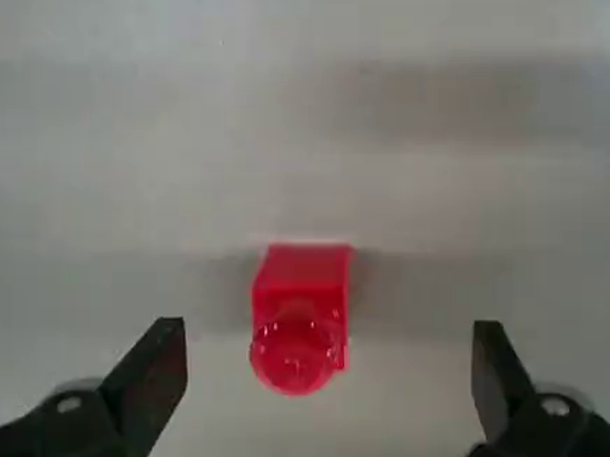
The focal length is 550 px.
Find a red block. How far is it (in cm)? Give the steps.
Position in the image: (300, 285)
Edge pixels: (253, 316), (346, 321)
Size in the image = sqrt((346 - 253)^2 + (321 - 316)^2) = 93 px
Physical size: about 2.9 cm
Depth = focal length * physical size / size in the image = 550 * 2.9 / 93 = 17.2 cm
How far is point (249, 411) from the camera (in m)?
0.211
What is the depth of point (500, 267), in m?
0.201
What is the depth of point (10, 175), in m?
0.197
